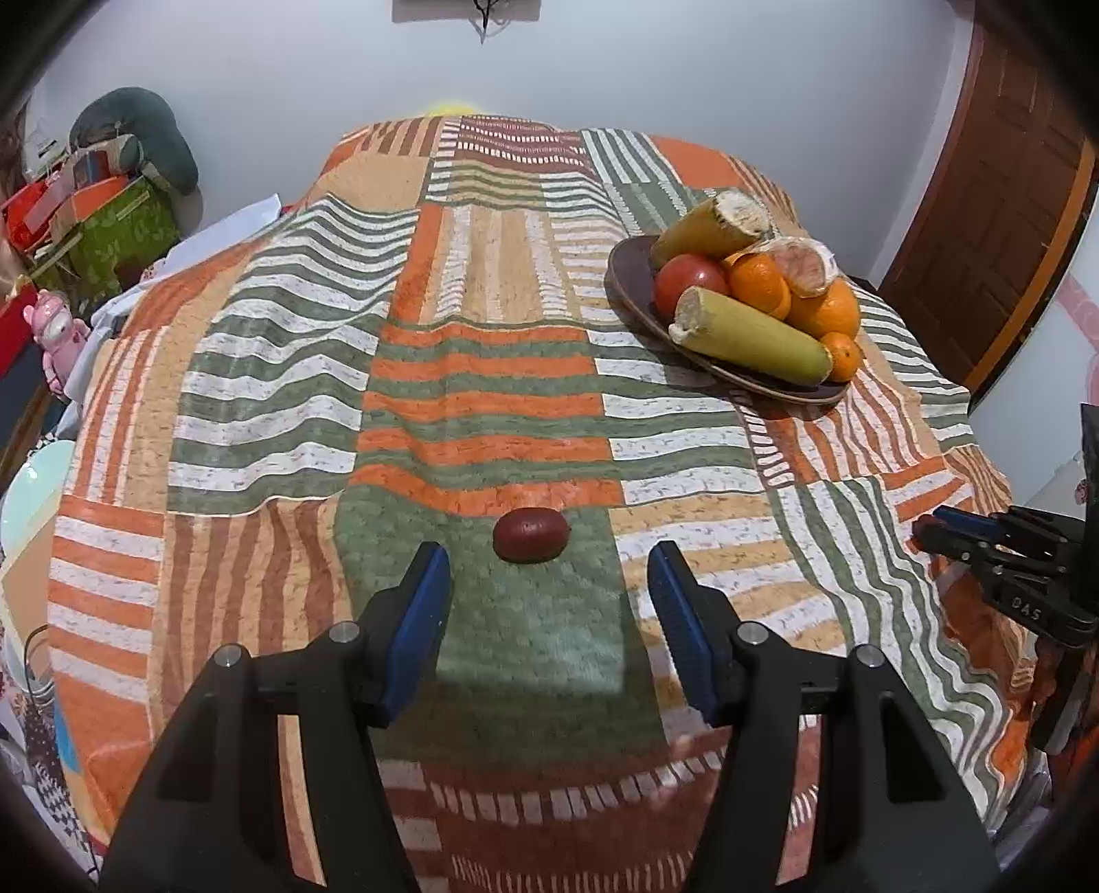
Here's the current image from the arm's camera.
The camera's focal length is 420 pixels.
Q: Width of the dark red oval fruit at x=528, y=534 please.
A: Maybe 0.028 meters.
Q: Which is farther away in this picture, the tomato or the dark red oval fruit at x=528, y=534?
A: Farther: the tomato
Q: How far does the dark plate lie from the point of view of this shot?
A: The dark plate sits about 0.272 meters away.
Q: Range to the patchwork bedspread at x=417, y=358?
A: The depth is 0.206 meters.
